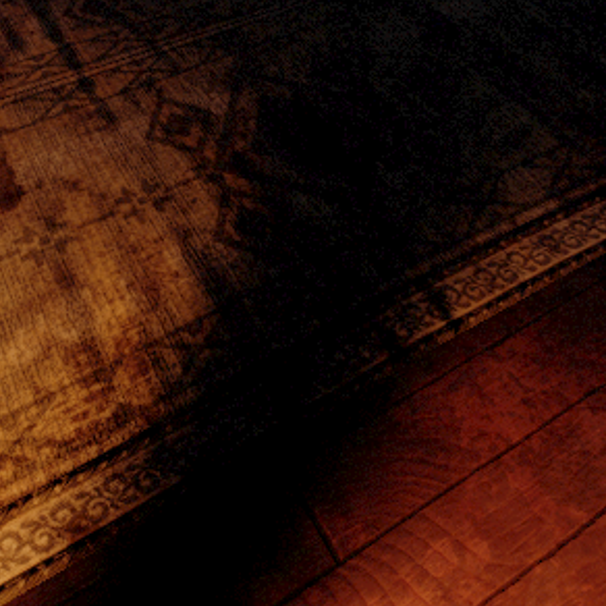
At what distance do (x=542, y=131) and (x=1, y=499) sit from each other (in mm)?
2193

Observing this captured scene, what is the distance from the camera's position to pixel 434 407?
198 centimetres

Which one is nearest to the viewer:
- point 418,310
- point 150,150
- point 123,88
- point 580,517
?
point 580,517

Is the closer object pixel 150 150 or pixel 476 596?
pixel 476 596

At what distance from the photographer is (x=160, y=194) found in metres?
2.31

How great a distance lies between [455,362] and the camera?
2.06 m

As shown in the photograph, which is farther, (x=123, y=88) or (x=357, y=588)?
(x=123, y=88)

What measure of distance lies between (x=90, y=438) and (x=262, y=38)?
186 cm

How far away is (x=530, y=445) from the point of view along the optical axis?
1937 millimetres

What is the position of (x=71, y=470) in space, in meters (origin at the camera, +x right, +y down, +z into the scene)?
(-0.61, 0.42, 1.81)

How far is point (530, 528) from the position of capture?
1.82 metres

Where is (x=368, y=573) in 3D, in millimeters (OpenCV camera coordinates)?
(149, 628, 1751)

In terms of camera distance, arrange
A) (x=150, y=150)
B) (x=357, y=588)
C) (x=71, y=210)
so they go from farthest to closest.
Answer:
(x=150, y=150) → (x=71, y=210) → (x=357, y=588)

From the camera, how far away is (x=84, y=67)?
267 cm

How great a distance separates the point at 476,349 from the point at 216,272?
0.83 metres

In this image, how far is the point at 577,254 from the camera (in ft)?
7.42

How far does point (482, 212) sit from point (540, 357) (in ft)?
1.74

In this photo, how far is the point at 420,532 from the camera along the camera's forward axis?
71.1 inches

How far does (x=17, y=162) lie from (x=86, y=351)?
0.88 metres

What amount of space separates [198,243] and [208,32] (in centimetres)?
121

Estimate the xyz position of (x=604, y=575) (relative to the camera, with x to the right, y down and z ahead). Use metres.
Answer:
(0.71, 0.63, 1.78)

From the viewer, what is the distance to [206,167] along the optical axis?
7.82 ft

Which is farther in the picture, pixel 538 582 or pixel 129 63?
pixel 129 63
